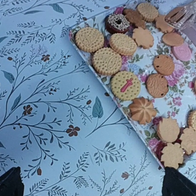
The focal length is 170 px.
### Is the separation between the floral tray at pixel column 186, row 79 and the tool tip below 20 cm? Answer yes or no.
No.

